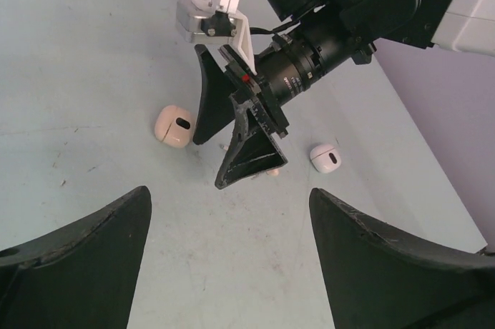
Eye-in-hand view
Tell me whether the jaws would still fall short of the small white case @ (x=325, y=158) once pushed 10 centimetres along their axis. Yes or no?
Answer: yes
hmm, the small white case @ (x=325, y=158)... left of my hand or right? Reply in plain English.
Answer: I'm going with right.
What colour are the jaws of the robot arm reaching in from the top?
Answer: Black
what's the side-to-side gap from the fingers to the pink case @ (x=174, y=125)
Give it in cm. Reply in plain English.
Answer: Around 6.6 centimetres left.
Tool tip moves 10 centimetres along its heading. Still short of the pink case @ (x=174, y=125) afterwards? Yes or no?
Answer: yes
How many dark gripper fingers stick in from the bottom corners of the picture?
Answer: Two
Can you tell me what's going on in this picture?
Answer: A robot arm with a black gripper reaches down over a pale tabletop where small, rounded pale objects are lying, seen from between another gripper's dark fingers.
